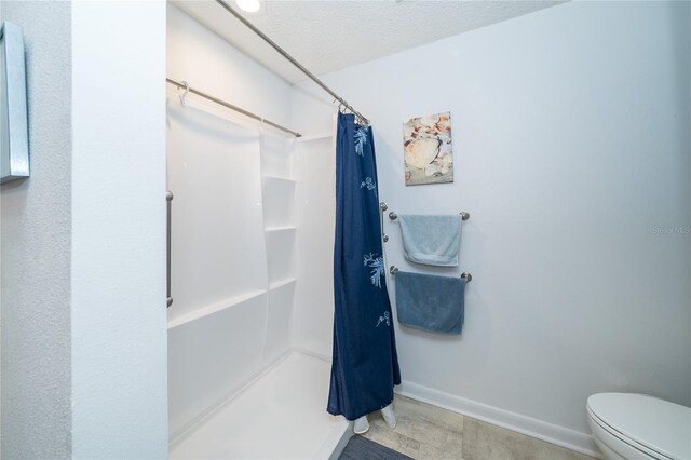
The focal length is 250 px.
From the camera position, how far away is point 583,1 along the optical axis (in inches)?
51.0

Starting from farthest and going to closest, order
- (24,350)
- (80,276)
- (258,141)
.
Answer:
(258,141) → (24,350) → (80,276)

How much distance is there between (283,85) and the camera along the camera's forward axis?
2.06 meters

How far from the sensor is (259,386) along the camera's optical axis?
175 cm

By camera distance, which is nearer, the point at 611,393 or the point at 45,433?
the point at 45,433

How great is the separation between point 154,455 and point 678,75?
235 cm

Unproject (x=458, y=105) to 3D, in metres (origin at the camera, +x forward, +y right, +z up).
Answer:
(1.58, 0.70, 0.77)

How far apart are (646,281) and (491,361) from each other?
844 millimetres

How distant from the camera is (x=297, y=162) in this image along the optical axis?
211cm

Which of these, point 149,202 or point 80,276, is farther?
point 149,202

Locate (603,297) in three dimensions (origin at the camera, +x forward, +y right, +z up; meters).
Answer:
(1.31, 1.32, -0.35)

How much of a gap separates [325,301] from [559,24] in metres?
2.22

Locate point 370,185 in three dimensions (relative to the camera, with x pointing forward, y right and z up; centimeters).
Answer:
(160, 16, 28)

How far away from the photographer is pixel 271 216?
6.44 ft

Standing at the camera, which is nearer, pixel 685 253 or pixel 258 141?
pixel 685 253

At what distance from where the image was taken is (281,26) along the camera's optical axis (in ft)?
4.87

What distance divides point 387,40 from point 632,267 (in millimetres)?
1828

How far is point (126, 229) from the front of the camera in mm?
500

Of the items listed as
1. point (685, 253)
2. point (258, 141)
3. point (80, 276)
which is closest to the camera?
point (80, 276)

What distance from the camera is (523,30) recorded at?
4.66ft

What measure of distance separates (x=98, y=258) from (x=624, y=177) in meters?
2.01

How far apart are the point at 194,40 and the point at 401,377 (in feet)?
8.08

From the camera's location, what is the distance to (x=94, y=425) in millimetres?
452
